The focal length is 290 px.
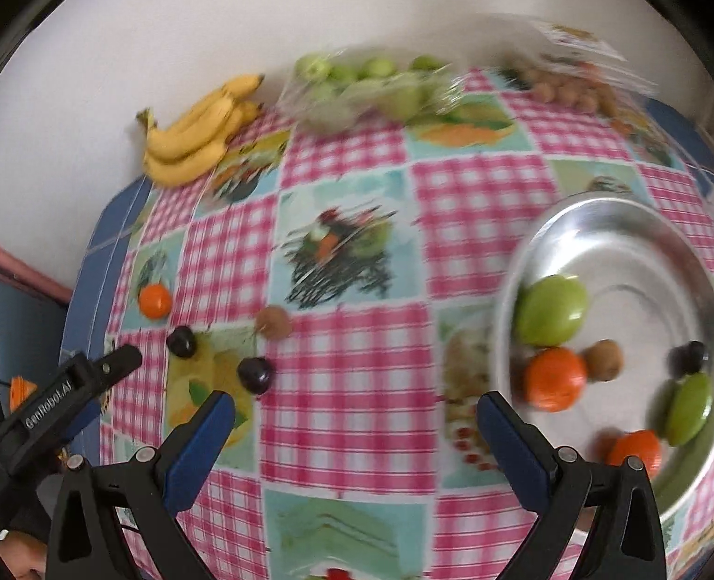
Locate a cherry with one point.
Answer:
(694,355)

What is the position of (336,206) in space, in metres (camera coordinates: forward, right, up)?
(0.237, -0.018, 0.071)

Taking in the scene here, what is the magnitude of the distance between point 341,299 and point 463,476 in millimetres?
146

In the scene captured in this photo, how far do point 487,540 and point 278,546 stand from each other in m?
0.151

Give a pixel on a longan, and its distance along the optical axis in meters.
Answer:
(274,321), 0.191 meters

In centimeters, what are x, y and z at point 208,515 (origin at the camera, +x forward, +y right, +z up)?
(16.5, -13.0, -19.3)

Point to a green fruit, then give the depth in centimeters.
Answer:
(551, 310), 12.9 centimeters

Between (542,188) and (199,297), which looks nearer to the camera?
(542,188)

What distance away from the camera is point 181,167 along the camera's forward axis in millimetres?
319

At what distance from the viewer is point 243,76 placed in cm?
29.1

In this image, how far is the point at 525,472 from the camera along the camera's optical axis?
0.200ft

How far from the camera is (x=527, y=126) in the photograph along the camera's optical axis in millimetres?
216

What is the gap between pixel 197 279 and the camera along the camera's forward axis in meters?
0.261

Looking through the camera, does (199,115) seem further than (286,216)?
Yes

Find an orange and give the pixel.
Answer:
(155, 301)

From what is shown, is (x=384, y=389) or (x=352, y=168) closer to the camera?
(x=384, y=389)

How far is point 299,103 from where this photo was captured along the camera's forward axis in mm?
245

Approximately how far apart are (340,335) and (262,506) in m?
0.146

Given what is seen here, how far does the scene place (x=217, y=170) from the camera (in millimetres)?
329

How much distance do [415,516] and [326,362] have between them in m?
0.122

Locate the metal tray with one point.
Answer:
(603, 210)

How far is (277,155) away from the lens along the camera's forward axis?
294 millimetres
